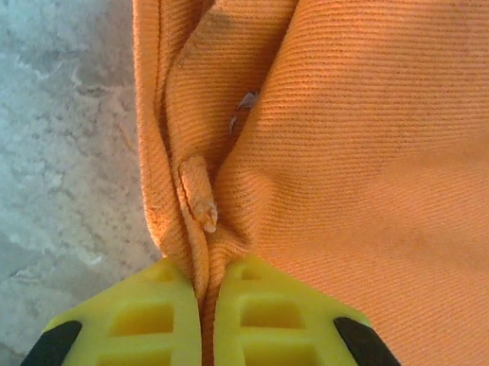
> If I wanted my jaws lined up with the orange cloth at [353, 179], how far would I slide sideways?
Centering the tool tip on the orange cloth calls for a sideways translation of 4.0cm right.
> If I'm looking through this camera, how far away is the orange cloth?
The camera is separated from the orange cloth by 9.8cm.
